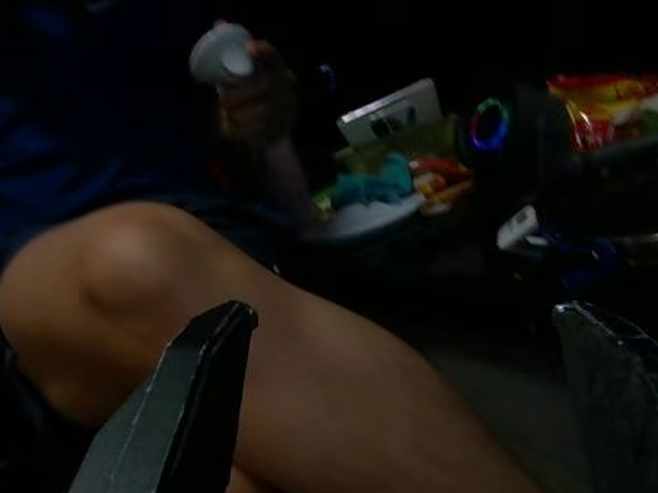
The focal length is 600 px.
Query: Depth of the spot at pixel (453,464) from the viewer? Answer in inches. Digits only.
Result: 14.2
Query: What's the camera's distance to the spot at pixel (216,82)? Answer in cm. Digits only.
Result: 64.0
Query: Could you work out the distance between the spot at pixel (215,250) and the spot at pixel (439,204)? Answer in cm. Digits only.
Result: 59.2
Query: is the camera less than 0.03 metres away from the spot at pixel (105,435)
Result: no
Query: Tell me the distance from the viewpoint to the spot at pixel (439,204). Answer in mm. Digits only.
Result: 913
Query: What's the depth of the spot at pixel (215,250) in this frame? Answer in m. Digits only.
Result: 0.378
